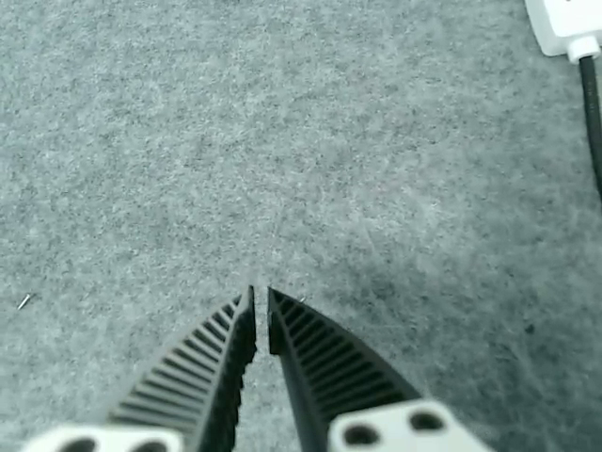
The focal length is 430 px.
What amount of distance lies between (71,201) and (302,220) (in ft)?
0.323

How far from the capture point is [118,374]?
0.160 m

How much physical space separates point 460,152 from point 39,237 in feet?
0.563

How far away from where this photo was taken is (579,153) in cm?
15.5

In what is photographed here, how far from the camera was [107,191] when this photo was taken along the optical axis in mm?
179

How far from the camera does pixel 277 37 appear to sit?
182 mm

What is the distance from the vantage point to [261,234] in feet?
0.539

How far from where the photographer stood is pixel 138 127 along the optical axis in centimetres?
18.5

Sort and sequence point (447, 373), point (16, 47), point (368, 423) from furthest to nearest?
point (16, 47) → point (447, 373) → point (368, 423)

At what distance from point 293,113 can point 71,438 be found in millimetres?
135

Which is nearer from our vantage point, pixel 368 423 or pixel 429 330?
pixel 368 423

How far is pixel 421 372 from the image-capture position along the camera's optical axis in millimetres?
145

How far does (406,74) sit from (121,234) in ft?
0.428

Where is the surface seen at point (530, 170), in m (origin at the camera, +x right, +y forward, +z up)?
(0.086, 0.156, 0.019)

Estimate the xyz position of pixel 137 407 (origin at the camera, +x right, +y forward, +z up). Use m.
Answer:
(-0.030, 0.083, -0.036)

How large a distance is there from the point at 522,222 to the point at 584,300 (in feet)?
0.106

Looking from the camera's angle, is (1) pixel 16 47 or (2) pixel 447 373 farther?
(1) pixel 16 47

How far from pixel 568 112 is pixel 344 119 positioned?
82mm

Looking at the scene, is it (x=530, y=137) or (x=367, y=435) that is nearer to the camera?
(x=367, y=435)

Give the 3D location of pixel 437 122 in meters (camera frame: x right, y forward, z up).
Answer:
(0.056, 0.164, 0.038)

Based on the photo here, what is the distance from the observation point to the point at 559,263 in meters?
0.148

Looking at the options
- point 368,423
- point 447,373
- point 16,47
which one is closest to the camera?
point 368,423

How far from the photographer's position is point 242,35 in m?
0.187
